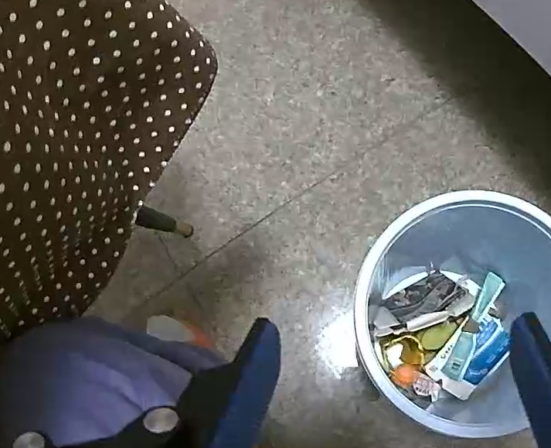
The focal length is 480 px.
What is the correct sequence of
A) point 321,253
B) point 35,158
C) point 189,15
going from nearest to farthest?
point 35,158 → point 321,253 → point 189,15

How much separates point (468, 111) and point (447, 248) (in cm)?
30.9

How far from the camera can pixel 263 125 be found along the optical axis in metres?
0.804

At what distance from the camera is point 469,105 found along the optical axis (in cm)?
75.7

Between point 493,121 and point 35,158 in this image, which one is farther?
point 493,121

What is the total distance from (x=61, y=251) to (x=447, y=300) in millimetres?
513

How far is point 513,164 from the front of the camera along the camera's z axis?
71.1cm

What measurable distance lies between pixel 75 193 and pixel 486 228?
16.97 inches

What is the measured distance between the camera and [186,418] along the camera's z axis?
8.4cm

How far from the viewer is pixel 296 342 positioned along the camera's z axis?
0.688 metres

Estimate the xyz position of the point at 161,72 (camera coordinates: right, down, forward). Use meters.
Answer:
(-0.067, -0.083, 0.256)

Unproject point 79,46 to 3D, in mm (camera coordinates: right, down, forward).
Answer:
(-99, -81, 205)

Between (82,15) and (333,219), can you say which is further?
(333,219)

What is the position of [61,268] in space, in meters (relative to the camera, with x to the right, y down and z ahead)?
(-0.125, 0.025, 0.254)

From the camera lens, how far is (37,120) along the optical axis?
0.193m

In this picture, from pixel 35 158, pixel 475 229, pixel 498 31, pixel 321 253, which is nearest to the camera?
pixel 35 158

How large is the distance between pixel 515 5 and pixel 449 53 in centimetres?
35.7

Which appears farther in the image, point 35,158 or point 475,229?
point 475,229

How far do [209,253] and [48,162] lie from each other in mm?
550

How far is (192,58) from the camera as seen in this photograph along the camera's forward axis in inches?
10.53

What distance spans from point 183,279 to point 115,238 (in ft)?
1.478

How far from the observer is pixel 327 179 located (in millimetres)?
755

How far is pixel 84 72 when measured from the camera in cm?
21.7
